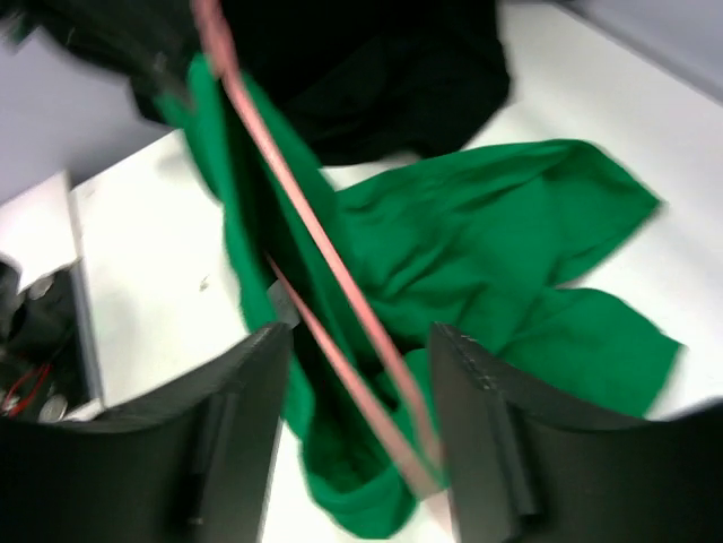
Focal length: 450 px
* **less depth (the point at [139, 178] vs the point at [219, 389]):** The point at [219, 389]
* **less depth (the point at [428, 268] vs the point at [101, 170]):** The point at [428, 268]
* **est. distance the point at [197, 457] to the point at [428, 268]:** 13.1 inches
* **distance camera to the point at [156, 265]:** 21.0 inches
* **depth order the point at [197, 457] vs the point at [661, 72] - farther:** The point at [661, 72]
